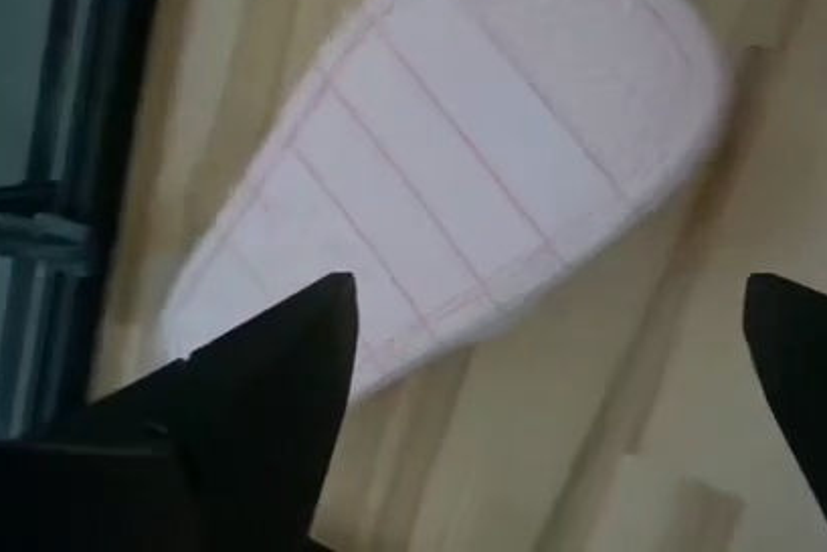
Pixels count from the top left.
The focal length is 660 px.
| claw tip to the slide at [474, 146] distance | 8.2 cm |
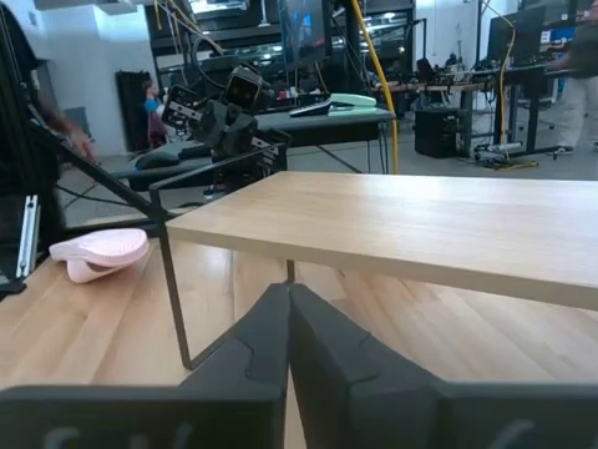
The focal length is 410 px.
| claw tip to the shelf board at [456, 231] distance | 18.9 cm |
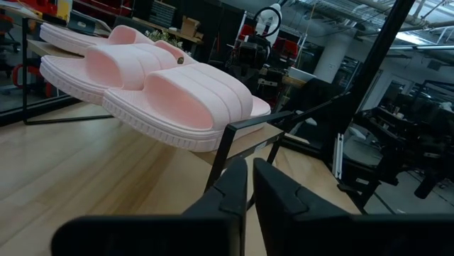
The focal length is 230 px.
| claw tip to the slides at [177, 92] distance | 11.8 cm |
